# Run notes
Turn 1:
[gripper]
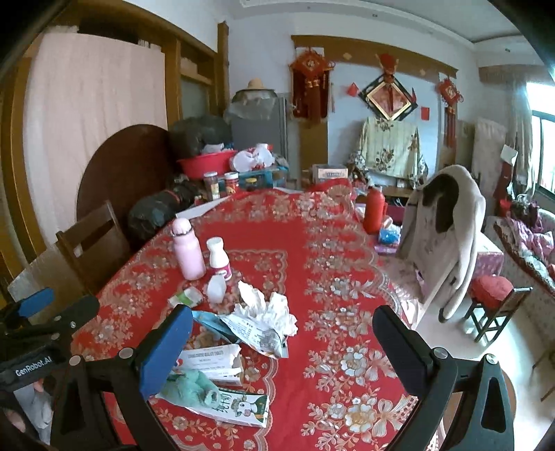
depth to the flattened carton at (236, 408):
23 centimetres
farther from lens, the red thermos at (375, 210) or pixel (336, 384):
the red thermos at (375, 210)
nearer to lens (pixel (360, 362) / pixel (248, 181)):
pixel (360, 362)
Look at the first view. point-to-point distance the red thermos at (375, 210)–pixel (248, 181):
80 centimetres
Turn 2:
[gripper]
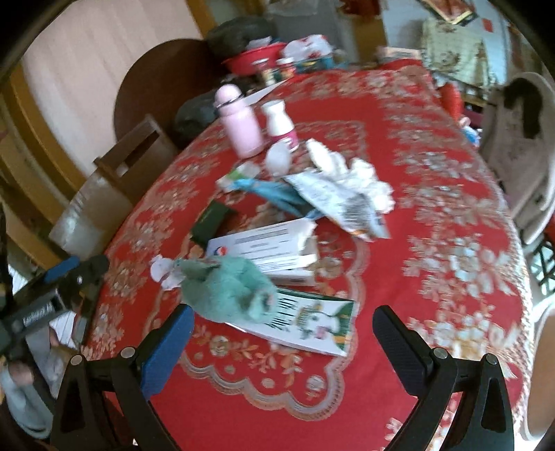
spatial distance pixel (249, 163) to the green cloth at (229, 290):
30 centimetres
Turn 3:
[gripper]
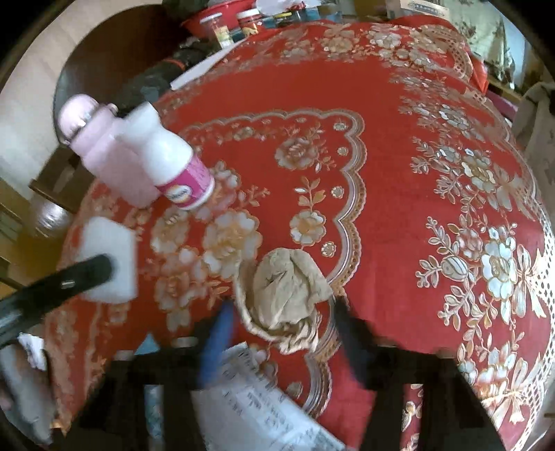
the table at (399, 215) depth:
14 centimetres
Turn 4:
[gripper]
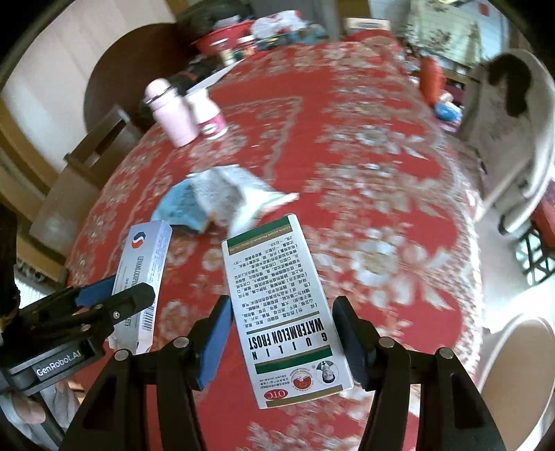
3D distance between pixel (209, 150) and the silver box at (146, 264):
29 centimetres
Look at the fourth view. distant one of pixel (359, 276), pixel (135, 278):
pixel (359, 276)
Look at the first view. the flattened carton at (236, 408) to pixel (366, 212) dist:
133 centimetres
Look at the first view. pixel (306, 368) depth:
32 centimetres
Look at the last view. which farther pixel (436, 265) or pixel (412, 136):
pixel (412, 136)
